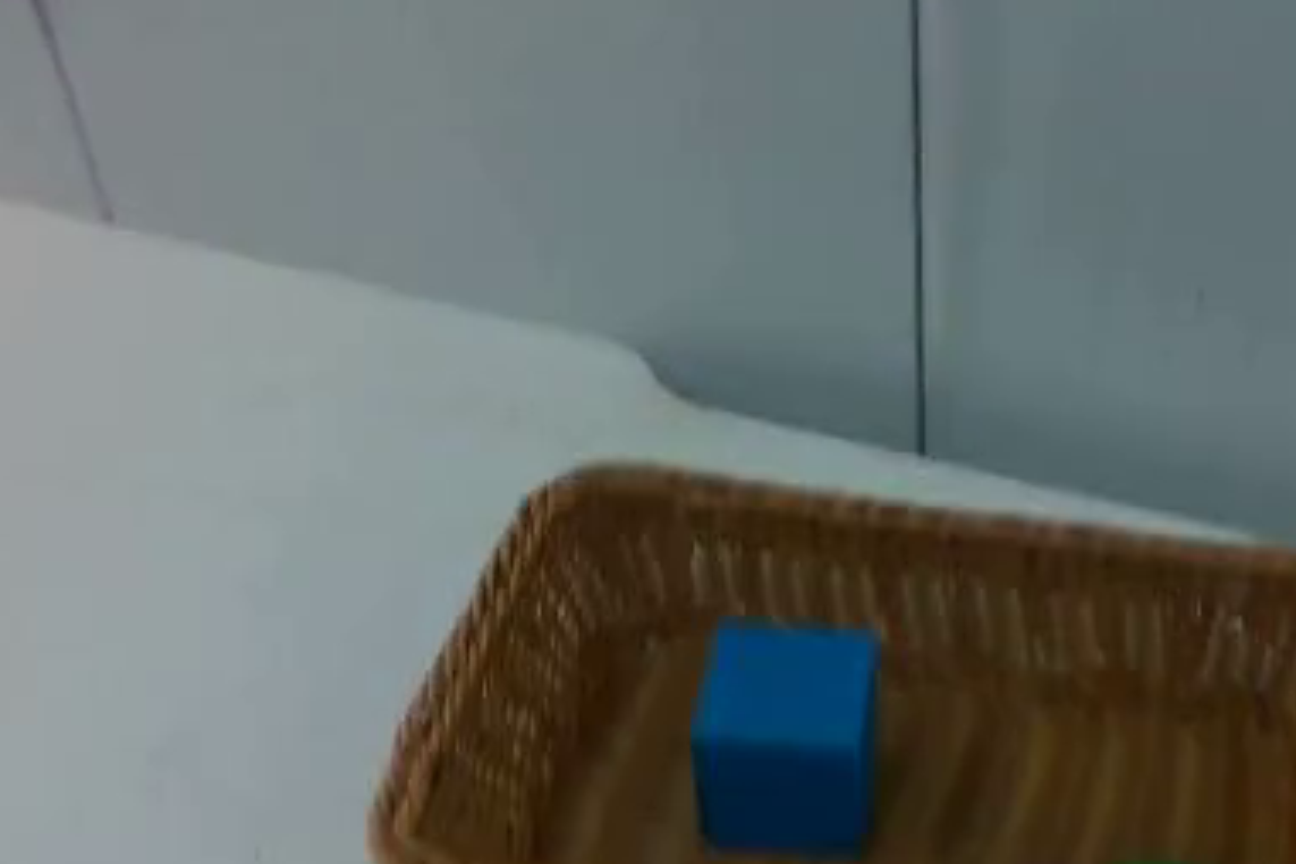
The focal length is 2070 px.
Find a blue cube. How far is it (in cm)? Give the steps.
Position in the image: (780, 736)
Endpoints: (778, 850), (788, 626)
Apparent size = sqrt((788 - 778)^2 + (850 - 626)^2) = 224 px
Real size: about 6.9 cm
Depth = focal length * real size / apparent size = 2070 * 6.9 / 224 = 63.8 cm
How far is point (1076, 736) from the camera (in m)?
0.672
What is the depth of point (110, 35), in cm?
87.0
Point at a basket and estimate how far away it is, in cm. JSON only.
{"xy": [1100, 702], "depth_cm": 68.1}
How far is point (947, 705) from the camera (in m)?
0.684
